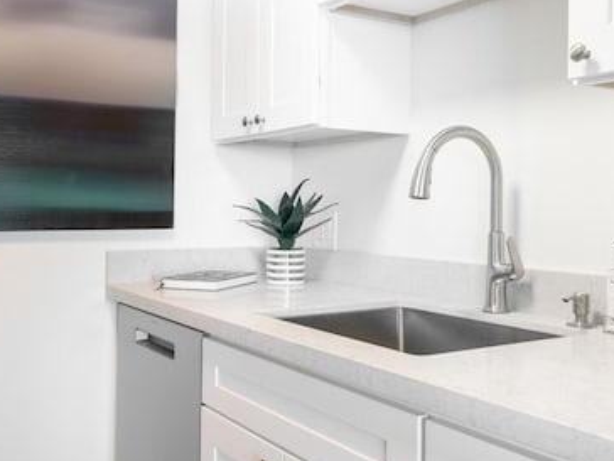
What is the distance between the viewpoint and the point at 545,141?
5.47 feet

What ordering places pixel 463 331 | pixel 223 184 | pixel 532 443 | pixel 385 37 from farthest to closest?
pixel 223 184, pixel 385 37, pixel 463 331, pixel 532 443

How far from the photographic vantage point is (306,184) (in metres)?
2.52

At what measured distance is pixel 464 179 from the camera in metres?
1.88

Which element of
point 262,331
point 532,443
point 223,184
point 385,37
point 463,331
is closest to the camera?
point 532,443

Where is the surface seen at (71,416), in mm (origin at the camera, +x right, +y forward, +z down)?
(-734, 2168, 578)

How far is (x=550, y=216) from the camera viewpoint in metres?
1.66

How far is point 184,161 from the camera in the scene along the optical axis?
2354mm

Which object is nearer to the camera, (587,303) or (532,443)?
(532,443)

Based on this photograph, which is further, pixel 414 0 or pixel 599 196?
pixel 414 0

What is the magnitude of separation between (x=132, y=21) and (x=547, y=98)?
4.28 ft

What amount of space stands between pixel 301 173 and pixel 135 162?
0.63 meters

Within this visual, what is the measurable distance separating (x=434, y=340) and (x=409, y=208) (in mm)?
448

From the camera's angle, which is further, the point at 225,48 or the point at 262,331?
the point at 225,48

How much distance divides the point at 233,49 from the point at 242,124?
0.27 meters

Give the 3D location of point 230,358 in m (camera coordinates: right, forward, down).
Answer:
(-0.17, 1.55, 0.29)

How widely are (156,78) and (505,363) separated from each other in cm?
155

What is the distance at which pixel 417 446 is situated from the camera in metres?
1.04

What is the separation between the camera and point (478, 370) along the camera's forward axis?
3.52 feet

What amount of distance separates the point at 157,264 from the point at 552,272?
49.2 inches

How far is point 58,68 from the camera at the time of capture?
2.07 m

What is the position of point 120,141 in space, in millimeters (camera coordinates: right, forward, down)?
(-588, 2182, -282)

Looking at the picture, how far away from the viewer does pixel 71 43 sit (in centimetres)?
209
